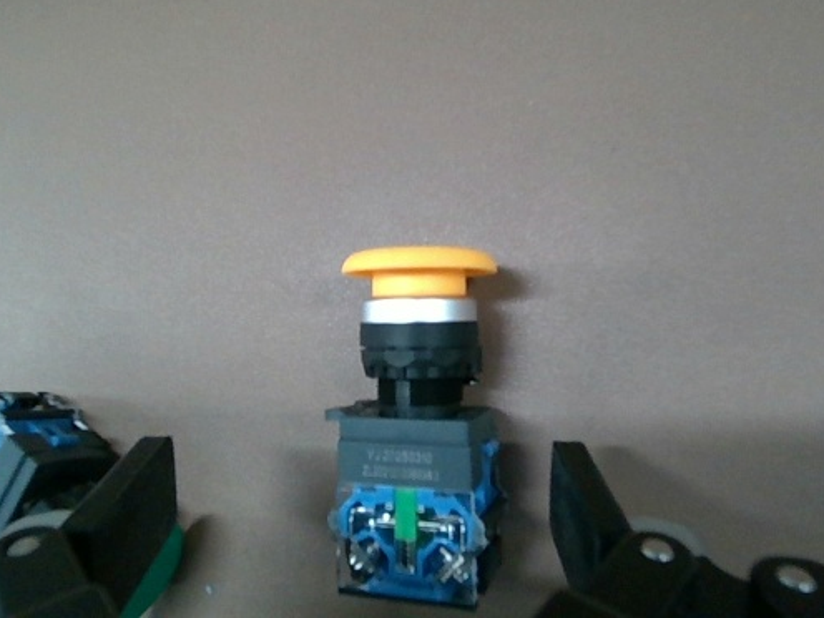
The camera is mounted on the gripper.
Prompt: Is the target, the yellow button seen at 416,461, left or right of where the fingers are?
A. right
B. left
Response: A

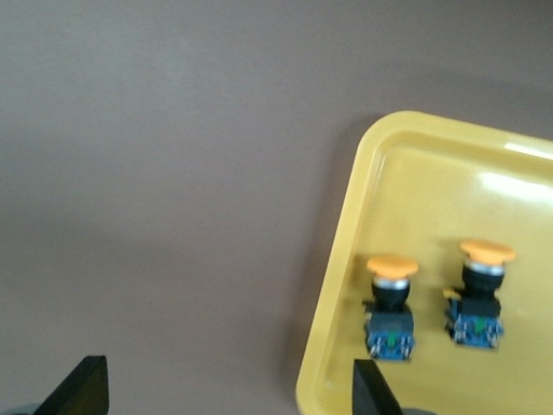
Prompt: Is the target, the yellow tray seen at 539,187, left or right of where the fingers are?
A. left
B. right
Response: B

